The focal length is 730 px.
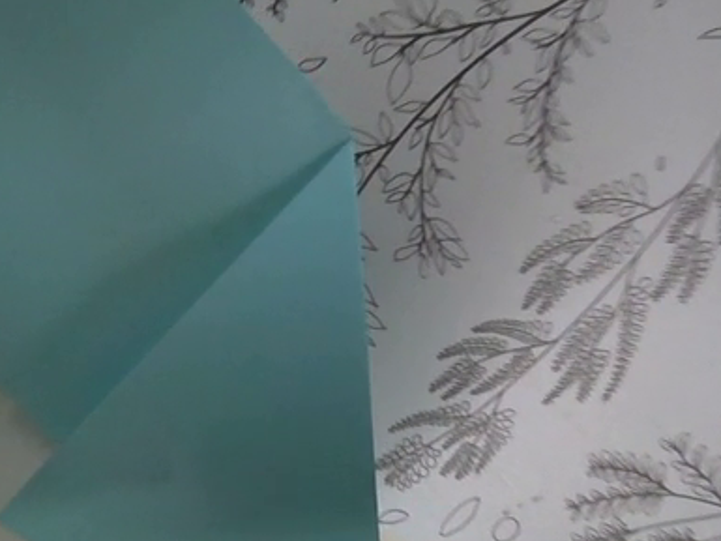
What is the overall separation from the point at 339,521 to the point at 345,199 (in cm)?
6.4

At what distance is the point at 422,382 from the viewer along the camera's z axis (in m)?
0.15

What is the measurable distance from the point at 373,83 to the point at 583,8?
4.8 cm

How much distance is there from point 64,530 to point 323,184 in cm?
8.7

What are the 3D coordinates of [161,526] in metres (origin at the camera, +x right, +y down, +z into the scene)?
(-0.040, 0.051, 0.144)

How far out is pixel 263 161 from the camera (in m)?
0.15

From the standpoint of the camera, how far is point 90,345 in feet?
0.48

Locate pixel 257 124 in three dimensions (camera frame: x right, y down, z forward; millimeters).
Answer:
(-20, -29, 148)

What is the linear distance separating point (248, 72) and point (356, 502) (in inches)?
3.45

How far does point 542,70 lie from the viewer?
0.510 ft

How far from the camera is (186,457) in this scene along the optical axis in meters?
0.14

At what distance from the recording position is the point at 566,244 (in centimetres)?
15.7

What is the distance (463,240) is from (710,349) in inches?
2.51

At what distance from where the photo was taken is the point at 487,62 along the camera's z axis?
0.506 feet

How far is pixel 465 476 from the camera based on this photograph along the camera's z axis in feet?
0.51

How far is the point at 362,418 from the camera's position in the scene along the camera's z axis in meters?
0.14

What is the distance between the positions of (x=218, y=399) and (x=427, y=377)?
4.4 centimetres

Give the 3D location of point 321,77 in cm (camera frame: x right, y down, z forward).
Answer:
(-0.8, -3.8, 15.0)
